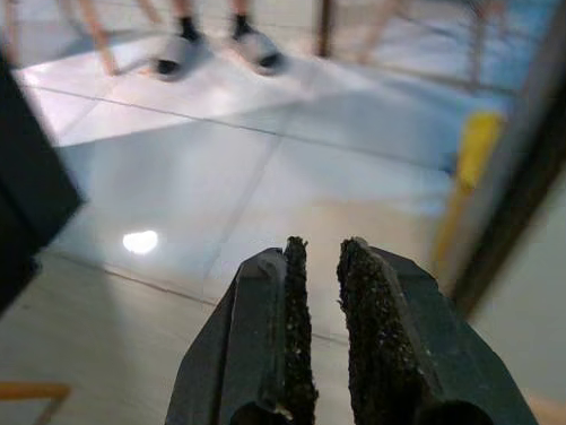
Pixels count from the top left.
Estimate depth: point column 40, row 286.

~36.7 in.

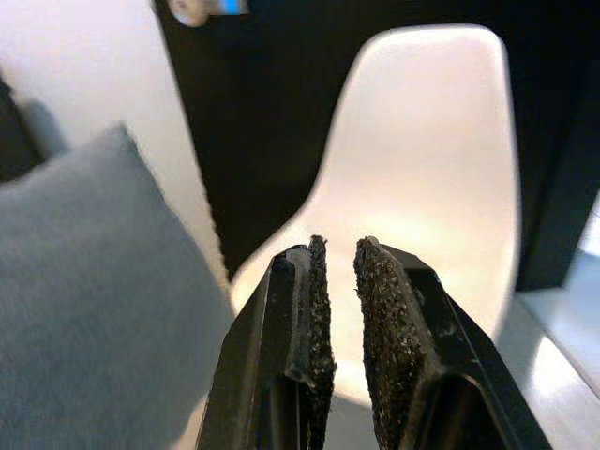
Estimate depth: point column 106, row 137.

~13.5 in.

